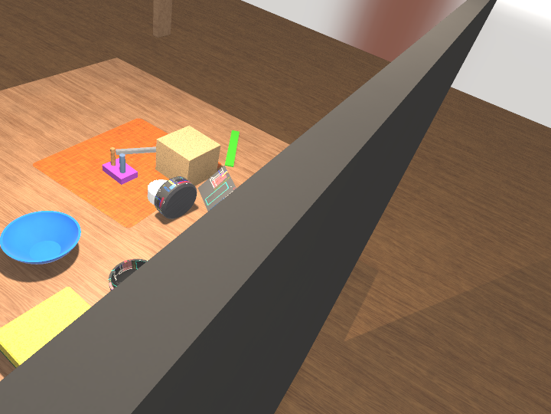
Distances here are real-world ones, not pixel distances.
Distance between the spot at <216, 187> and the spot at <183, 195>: 10.5 centimeters
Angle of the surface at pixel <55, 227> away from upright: 41°
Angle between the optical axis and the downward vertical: 50°
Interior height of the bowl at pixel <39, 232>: 4.0 centimeters
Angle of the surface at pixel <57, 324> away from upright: 90°
